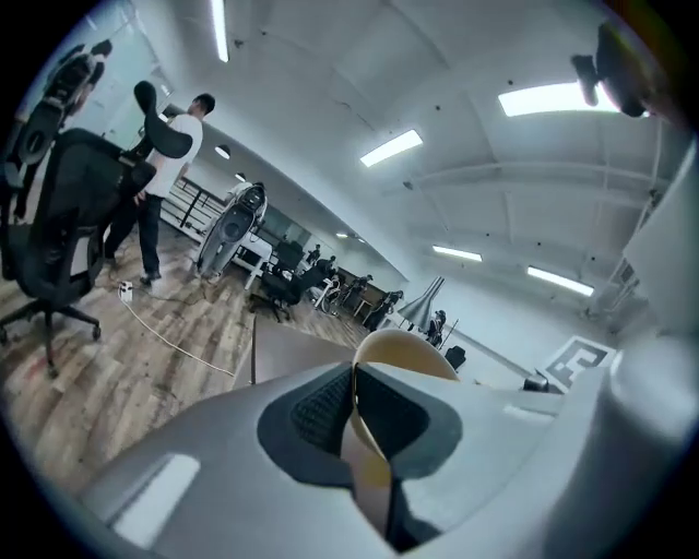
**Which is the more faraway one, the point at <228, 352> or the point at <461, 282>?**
The point at <461, 282>, by depth.

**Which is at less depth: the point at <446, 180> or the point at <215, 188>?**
That's the point at <446, 180>.

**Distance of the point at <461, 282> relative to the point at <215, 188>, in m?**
Looks like 6.84 m.

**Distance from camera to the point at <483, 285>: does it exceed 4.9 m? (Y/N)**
N

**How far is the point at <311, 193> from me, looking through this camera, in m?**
Around 3.07 m.

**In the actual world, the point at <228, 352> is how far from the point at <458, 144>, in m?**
That's roughly 3.52 m.

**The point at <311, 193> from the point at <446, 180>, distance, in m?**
2.53 m

